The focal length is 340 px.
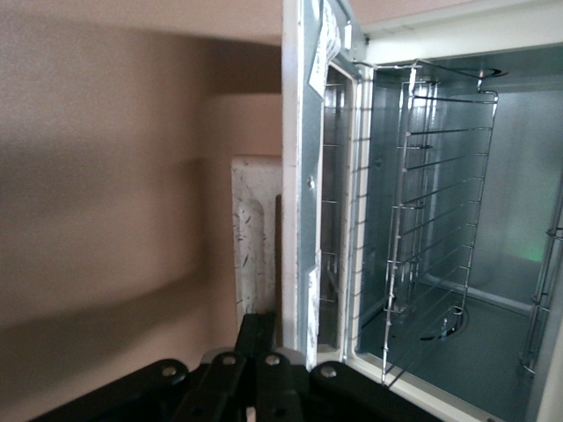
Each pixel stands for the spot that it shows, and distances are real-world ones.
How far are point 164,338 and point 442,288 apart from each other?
38.7 cm

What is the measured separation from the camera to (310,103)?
0.434 ft

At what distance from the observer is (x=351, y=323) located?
0.32 meters

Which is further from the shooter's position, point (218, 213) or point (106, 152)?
point (218, 213)

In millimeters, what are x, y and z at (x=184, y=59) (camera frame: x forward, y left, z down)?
(195, 58, -88)

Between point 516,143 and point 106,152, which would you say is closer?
point 106,152

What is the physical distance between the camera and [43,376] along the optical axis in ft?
0.55

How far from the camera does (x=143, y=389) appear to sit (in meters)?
0.09

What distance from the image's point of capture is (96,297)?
181 millimetres

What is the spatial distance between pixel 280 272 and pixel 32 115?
0.428 ft

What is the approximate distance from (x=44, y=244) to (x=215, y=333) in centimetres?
13.3

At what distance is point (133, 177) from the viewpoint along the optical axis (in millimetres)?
185

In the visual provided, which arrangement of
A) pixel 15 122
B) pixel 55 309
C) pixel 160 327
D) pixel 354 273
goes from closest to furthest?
pixel 15 122
pixel 55 309
pixel 160 327
pixel 354 273

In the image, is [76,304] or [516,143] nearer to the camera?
[76,304]

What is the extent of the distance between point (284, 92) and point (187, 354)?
191 millimetres

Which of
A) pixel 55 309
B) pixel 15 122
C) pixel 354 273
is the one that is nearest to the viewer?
pixel 15 122

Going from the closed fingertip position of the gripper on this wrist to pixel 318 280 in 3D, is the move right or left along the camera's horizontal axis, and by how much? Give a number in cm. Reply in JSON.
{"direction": "right", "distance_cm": 2.5}

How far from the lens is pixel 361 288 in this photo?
1.035 ft

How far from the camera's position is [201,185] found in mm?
218

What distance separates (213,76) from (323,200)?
13.9 cm

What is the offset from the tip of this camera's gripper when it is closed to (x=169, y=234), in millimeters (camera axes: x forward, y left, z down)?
(52, 61, -39)

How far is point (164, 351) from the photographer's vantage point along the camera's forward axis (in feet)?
0.71

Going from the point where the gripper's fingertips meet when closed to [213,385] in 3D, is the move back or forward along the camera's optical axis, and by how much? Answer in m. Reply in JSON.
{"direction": "back", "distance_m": 0.062}

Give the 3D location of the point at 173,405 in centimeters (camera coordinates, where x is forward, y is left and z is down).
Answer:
(7.9, 2.6, 4.6)

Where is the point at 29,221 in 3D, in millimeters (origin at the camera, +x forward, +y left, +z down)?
(153, 117, 5)

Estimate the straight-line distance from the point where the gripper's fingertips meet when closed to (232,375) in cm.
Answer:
5.5

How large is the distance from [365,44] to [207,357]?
0.762ft
